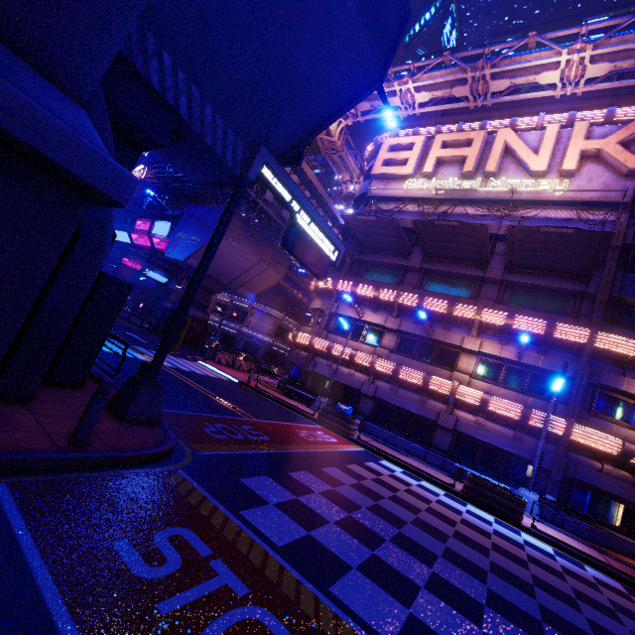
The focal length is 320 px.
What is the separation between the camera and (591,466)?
14.8 metres

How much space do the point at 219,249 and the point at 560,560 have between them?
30.5 meters

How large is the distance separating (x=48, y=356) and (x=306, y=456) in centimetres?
731

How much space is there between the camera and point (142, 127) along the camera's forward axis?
771 centimetres

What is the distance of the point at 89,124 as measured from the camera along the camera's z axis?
13.6 feet

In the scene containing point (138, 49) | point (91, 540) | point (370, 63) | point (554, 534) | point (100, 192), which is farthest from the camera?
point (554, 534)

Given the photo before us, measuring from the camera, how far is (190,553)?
3.91m

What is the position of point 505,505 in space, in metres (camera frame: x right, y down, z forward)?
(7.41, 7.41, 12.52)

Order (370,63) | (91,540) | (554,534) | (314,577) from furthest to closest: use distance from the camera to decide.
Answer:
1. (554,534)
2. (370,63)
3. (314,577)
4. (91,540)

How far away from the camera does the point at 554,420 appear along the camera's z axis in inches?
598

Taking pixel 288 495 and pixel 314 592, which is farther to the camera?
pixel 288 495

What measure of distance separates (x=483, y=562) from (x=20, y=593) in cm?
865

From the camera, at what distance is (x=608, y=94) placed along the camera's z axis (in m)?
21.9

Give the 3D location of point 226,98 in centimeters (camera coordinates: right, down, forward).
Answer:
(-236, -568, 824)

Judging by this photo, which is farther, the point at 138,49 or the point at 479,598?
the point at 138,49

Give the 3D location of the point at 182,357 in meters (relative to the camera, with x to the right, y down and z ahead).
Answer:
(-9.43, 2.80, 22.11)

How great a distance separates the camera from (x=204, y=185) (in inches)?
458

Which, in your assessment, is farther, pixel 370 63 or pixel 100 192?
pixel 370 63

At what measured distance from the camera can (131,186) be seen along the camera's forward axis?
4.24m

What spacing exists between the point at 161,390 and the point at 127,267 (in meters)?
56.4

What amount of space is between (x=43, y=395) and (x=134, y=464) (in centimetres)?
262

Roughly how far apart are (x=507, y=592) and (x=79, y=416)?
9.04m

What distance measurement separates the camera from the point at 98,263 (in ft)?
20.0
